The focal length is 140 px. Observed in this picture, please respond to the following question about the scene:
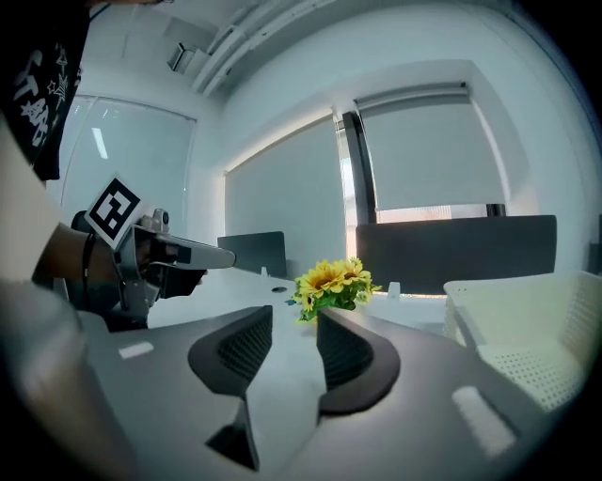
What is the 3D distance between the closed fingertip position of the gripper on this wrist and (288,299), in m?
0.42

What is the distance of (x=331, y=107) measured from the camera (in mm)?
672

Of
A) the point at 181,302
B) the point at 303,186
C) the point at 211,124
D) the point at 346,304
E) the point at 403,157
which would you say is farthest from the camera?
the point at 211,124

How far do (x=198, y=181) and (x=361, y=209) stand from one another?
1495mm

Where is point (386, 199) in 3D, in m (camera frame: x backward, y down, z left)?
(-0.611, -0.183, -0.419)

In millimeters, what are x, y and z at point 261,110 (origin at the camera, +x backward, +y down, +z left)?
(-842, -964, 282)

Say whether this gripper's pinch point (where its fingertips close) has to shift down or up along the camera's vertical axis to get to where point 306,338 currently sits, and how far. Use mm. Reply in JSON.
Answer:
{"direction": "down", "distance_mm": 173}

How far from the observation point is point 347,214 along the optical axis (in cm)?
71.6

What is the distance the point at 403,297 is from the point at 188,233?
1600 mm

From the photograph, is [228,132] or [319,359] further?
[228,132]

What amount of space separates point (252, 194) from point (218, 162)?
0.62 metres

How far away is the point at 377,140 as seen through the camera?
60.0 cm

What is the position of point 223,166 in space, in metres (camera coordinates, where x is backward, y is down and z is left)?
(-1.279, -0.734, 0.784)

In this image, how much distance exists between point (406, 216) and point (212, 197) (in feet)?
5.40

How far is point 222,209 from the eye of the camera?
1.41 meters

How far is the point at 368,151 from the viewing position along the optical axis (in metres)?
0.69

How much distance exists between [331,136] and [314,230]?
55.2cm

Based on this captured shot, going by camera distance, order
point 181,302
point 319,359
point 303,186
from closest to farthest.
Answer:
point 319,359, point 181,302, point 303,186

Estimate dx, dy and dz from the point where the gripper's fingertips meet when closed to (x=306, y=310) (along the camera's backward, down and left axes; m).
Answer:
(-0.132, 0.078, -0.019)

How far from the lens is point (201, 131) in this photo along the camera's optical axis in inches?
45.71

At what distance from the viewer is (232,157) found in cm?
114.2

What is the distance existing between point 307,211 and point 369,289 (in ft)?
2.04

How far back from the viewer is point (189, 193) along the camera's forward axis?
1145 millimetres

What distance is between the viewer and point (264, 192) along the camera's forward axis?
39.82 inches

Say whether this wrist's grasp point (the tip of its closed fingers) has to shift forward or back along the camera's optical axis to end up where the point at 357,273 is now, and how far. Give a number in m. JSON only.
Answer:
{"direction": "forward", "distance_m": 0.152}

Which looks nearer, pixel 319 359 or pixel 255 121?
pixel 319 359

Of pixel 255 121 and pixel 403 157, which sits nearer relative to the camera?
pixel 403 157
